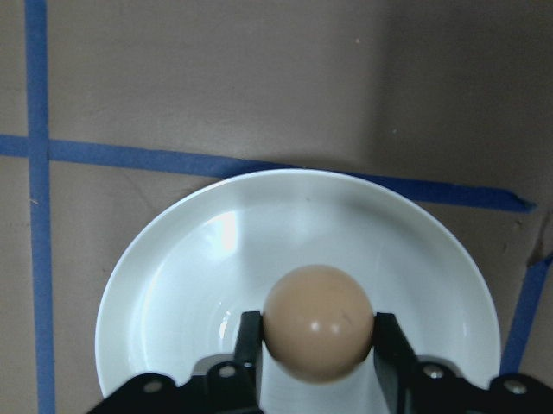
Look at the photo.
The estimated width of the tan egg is 4.0 cm.
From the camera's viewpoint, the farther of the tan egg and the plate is the plate.
